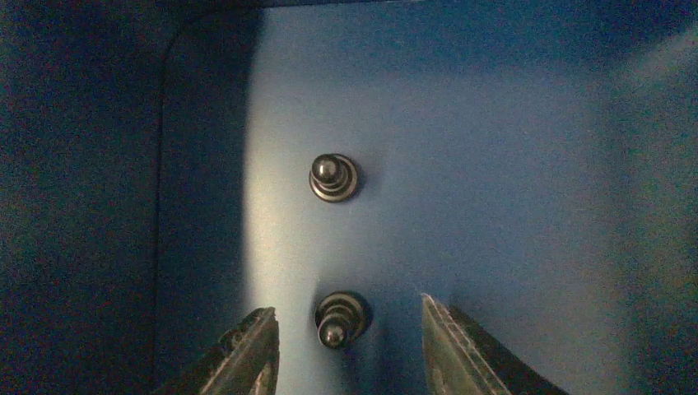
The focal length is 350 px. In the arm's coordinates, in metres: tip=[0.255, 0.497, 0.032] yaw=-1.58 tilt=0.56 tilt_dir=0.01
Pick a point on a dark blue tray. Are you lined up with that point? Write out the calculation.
Dark blue tray: at (510, 164)
Where the gripper would land: (358, 321)
Error right in the image ≈ 0.049 m
Error up in the image ≈ 0.046 m
Image right, in the arm's axes = (cos(yaw), sin(yaw)) = (cos(-1.58), sin(-1.58)) = (-0.009, -1.000)
Image up, in the arm's axes = (-sin(yaw), cos(yaw)) = (1.000, -0.009)
Move = error right × image right + error up × image up = 0.049 × (-0.009, -1.000) + 0.046 × (1.000, -0.009) = (0.046, -0.049) m
Target = tip + move = (0.255, 0.497) + (0.046, -0.049) = (0.301, 0.448) m
Distance to move = √(0.046² + (-0.049)²) = 0.067 m
Lined up (within 0.02 m)? 0.067 ≥ 0.02, so no
